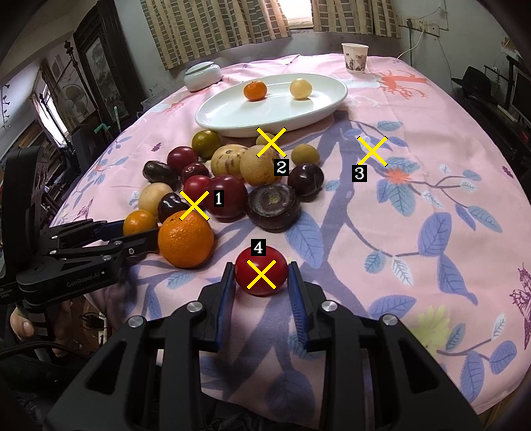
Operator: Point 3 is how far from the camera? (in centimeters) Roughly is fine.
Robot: 20 cm
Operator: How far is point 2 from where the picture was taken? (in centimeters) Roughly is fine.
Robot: 23 cm
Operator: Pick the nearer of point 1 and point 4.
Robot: Point 4
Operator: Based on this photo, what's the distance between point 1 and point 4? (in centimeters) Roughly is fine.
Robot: 12 cm
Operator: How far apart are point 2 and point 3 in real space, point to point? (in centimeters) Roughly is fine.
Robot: 12 cm
